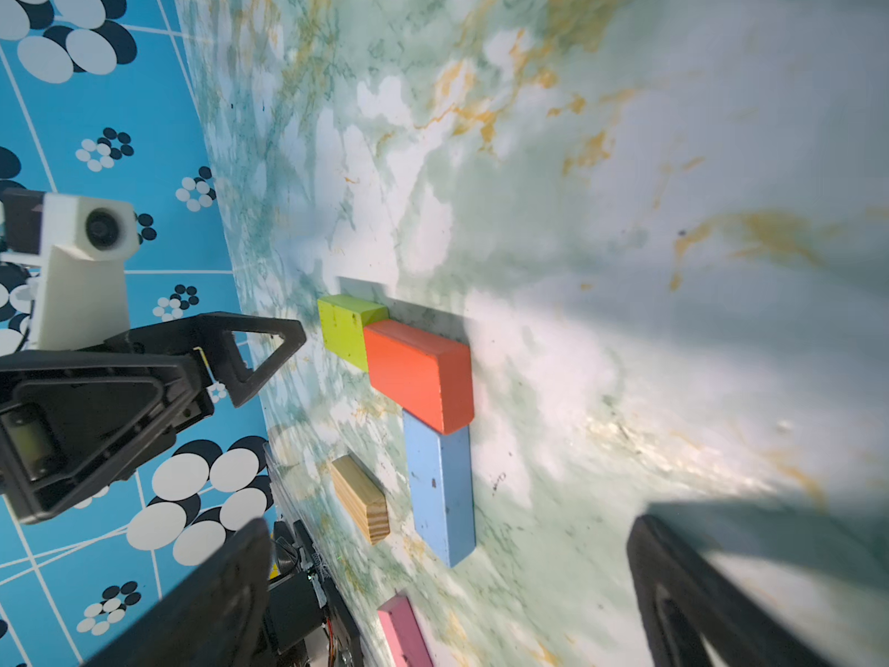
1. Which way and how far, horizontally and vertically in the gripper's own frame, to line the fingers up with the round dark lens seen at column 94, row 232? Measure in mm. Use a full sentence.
In the gripper frame, pointing the fingers straight at the round dark lens seen at column 94, row 232 calls for a shift of 195 millimetres to the left and 40 millimetres up.
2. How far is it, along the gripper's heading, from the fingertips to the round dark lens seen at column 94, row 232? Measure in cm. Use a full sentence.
Depth-wise, along the approach, the round dark lens seen at column 94, row 232 lies in front of the fingers by 14.2 centimetres.
